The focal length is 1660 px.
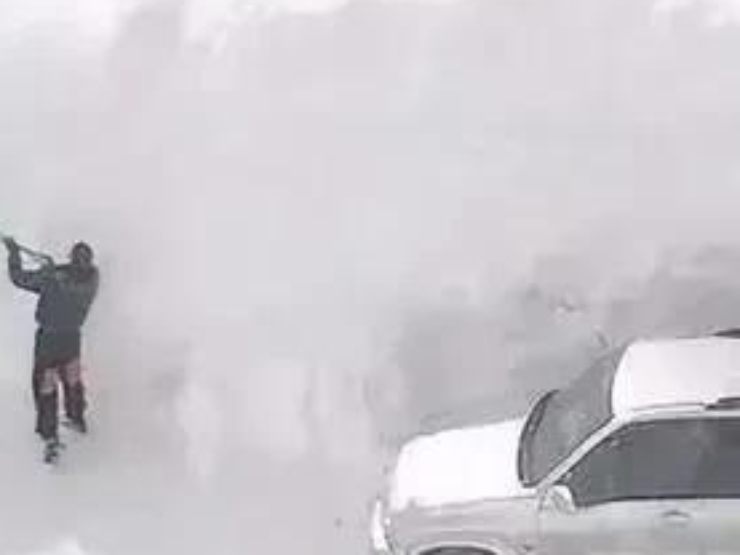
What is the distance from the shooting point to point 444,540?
28.9 feet

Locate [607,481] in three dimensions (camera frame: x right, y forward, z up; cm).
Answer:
(124, 856, -106)

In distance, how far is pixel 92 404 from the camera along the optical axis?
36.4ft

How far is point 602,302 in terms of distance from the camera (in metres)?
10.7

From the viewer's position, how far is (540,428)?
9.23 meters

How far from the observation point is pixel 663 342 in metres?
9.13

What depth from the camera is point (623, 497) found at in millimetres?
8530

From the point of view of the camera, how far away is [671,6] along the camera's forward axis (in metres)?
11.2

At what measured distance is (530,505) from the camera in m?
8.65

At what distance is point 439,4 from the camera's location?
38.0ft

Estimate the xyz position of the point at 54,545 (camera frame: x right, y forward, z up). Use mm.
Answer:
(-1867, 10063, -1599)
